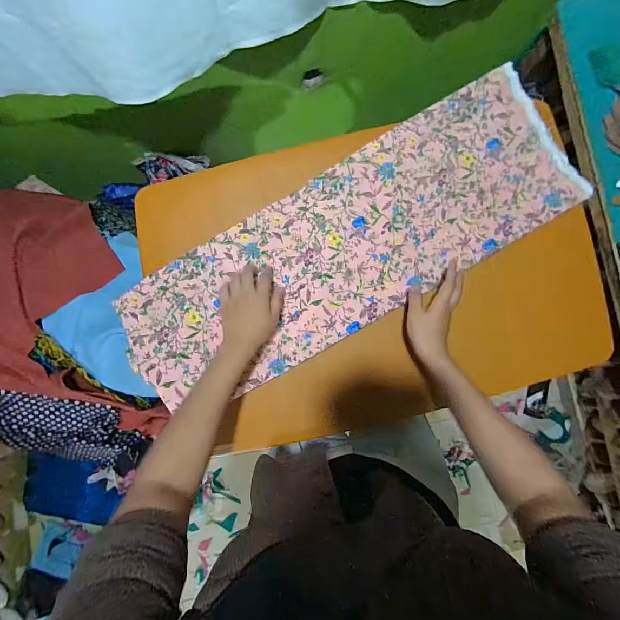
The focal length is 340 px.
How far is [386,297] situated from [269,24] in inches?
22.90

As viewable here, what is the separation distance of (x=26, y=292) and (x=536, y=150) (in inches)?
39.05

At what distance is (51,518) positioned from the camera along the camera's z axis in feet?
4.137

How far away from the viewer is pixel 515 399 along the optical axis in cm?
122.3

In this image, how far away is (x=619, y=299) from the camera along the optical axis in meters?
0.684

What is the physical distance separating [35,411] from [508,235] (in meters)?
1.146

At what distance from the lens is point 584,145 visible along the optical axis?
2.286ft

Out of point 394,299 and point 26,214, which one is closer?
point 394,299

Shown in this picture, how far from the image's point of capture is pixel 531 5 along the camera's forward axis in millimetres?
745

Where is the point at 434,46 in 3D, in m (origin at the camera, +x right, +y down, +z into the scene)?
(0.307, -0.648, 0.827)

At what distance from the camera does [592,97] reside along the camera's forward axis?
672 millimetres

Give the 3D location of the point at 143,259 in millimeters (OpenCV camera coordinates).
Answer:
(-282, -85, 569)

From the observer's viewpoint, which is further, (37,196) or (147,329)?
(37,196)

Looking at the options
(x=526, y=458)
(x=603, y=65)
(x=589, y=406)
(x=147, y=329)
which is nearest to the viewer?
(x=526, y=458)

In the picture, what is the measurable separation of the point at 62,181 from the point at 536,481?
1.385 meters

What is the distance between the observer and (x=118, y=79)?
639 mm

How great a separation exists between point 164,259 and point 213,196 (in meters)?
0.138

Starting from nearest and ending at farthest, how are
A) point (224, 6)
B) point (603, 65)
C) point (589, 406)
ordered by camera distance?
point (224, 6) < point (603, 65) < point (589, 406)

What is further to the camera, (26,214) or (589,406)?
(589,406)

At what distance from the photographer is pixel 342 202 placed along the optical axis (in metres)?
0.561

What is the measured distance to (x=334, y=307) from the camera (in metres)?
0.555

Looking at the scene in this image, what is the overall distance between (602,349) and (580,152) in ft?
1.398

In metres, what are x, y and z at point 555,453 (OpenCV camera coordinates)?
(0.846, 0.492, 1.157)
